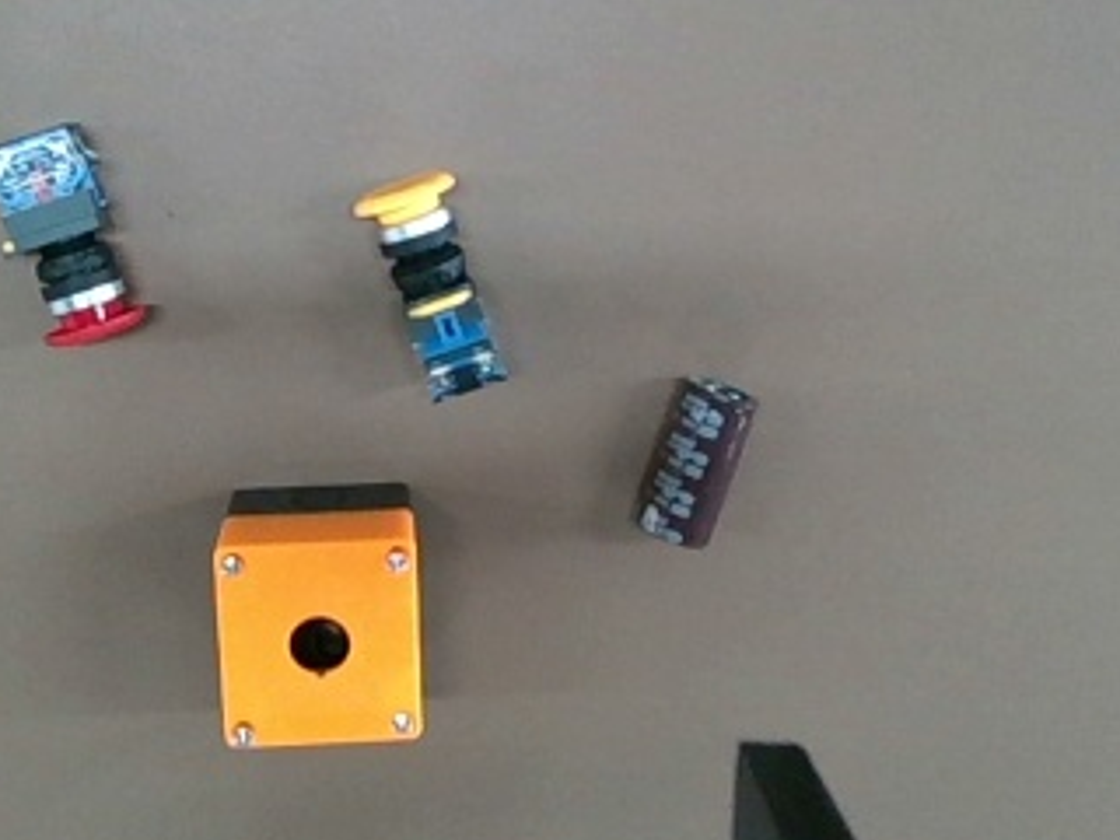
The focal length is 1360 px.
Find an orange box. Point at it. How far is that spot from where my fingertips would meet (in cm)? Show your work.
Where the fingertips would meet: pixel (350, 775), depth ≈ 16.4 cm
Orange box: pixel (316, 565), depth ≈ 48.2 cm
Forward = object depth - fingertip depth = 48.2 - 16.4 = 31.8 cm
Right of the fingertips ≈ -3.3 cm
Down from the fingertips ≈ 4.1 cm
Distance = √(forward² + right² + down²) = √(31.8² + (-3.3)² + 4.1²) = 32.2 cm
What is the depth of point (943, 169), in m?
0.530
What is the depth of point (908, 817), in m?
0.586
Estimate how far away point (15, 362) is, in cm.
52.4
